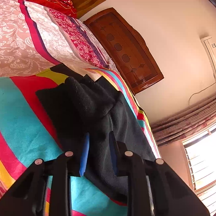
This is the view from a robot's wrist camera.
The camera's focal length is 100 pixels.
<question>Could you check if pixel (x=139, y=35) is closer to the camera than 300 cm? Answer yes or no.</question>
<answer>Yes.</answer>
<question>Please tell me the depth of pixel (x=73, y=164) as seen from the camera. Roughly is fine.</question>
<answer>It's about 7 cm away.</answer>
<question>Depth to pixel (x=33, y=159), please. Roughly is fine.</question>
<answer>I'd estimate 10 cm.</answer>
<question>In terms of depth, which comes first from the camera: pixel (x=114, y=60) or pixel (x=63, y=179)?</question>
<answer>Pixel (x=63, y=179).</answer>
<question>Please verify whether the lens is less than 32 cm from pixel (x=79, y=74). Answer yes or no.</question>
<answer>Yes.</answer>
